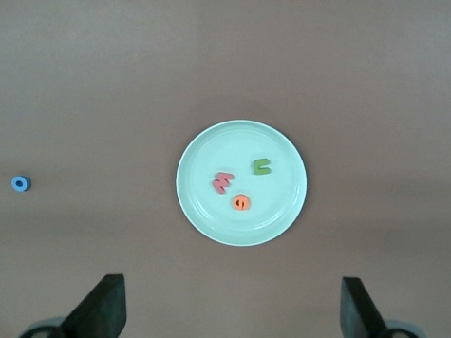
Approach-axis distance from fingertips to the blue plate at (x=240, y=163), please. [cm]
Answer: 41.3 cm
